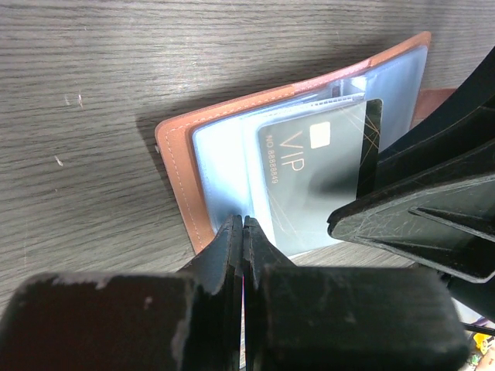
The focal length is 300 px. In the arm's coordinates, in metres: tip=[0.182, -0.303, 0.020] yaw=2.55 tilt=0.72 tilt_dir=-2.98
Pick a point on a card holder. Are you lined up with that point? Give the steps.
Card holder: at (179, 174)
Spot straight below the gripper: (231, 216)
Offset right in the image ≈ -0.028 m
Offset up in the image ≈ 0.031 m
Image right, in the arm's axes = (cos(yaw), sin(yaw)) = (cos(2.55), sin(2.55)) = (-0.830, 0.558)
Image up, in the arm's axes = (-sin(yaw), cos(yaw)) = (-0.558, -0.830)
Move = offset right × image right + offset up × image up = -0.028 × (-0.830, 0.558) + 0.031 × (-0.558, -0.830) = (0.006, -0.041) m
New position = tip + move = (0.182, -0.303) + (0.006, -0.041) = (0.188, -0.344) m
Distance to move = √(0.006² + (-0.041)²) = 0.041 m
Lined up (within 0.02 m)? 0.041 ≥ 0.02, so no
